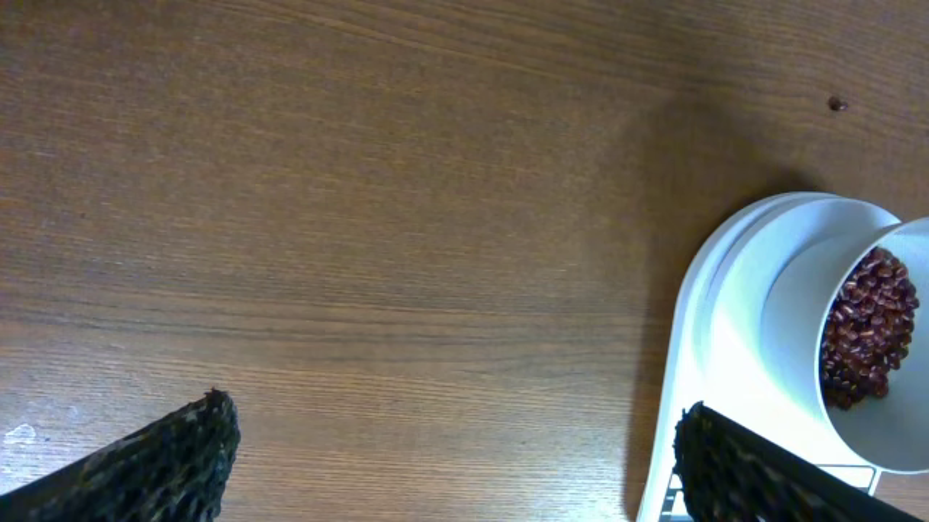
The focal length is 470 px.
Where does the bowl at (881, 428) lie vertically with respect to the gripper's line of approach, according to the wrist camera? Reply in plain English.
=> Just 0.113 m down.
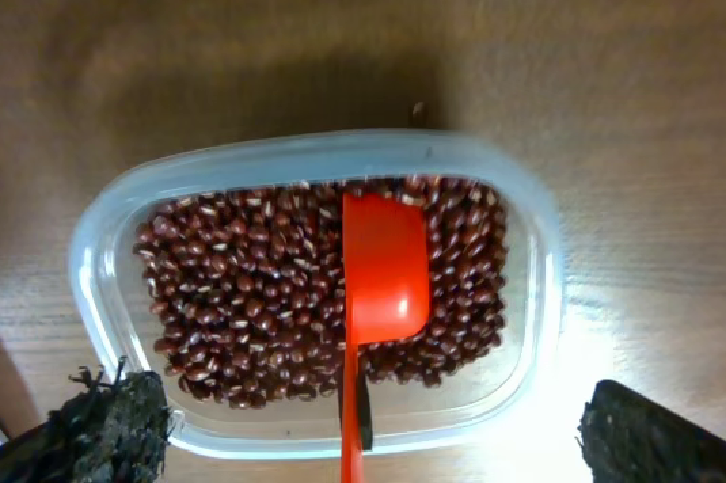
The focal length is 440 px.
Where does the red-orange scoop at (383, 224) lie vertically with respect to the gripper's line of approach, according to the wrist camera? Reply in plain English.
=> Just 0.013 m up.
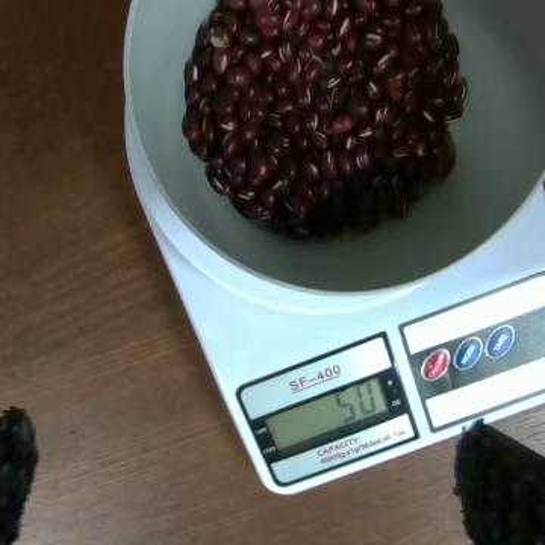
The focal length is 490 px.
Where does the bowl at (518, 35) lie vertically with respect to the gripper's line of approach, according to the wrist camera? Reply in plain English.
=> Just 0.072 m up.
